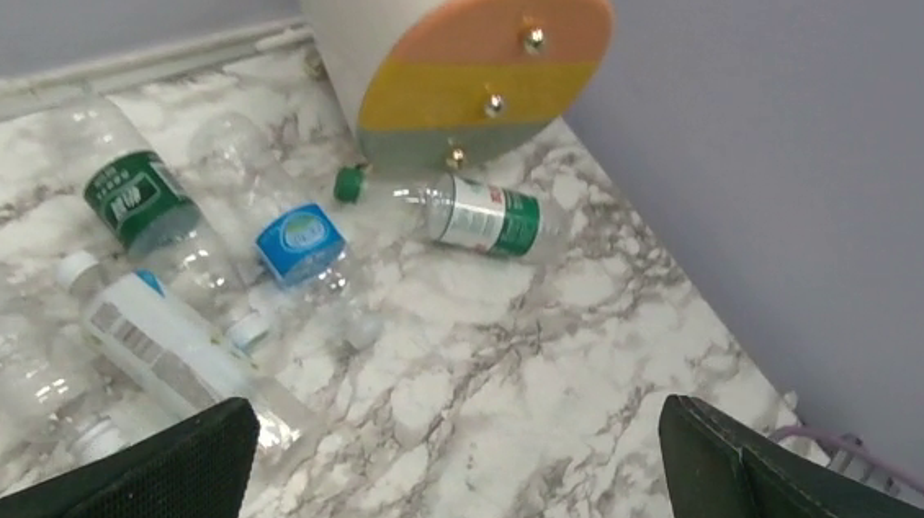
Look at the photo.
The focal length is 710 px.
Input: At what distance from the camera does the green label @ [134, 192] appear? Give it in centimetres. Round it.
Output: 52 centimetres
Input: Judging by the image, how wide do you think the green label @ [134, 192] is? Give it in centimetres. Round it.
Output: 6 centimetres
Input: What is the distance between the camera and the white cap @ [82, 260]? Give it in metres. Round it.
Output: 0.49 metres
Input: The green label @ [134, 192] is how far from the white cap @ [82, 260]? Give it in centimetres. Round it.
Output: 6 centimetres
